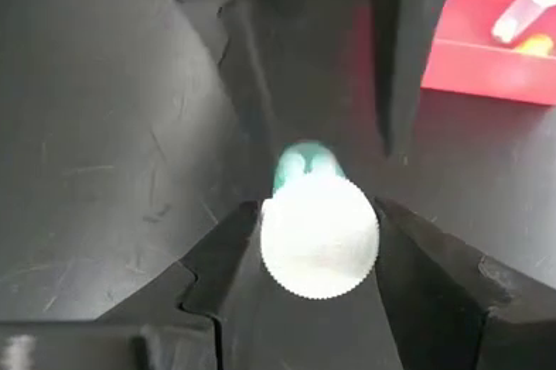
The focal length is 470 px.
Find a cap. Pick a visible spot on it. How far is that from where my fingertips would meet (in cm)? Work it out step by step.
Where the fingertips would meet: at (326, 224), depth ≈ 10.9 cm
Cap: at (320, 240), depth ≈ 9.8 cm
Ahead = object depth - fingertip depth = 9.8 - 10.9 = -1.1 cm
Right of the fingertips ≈ -0.2 cm
Down from the fingertips ≈ 0.2 cm
Straight-line distance = √(ahead² + right² + down²) = √((-1.1)² + (-0.2)² + 0.2²) = 1.1 cm
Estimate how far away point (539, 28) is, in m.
0.410
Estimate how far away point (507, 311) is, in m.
0.059
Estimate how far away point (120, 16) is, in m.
0.355
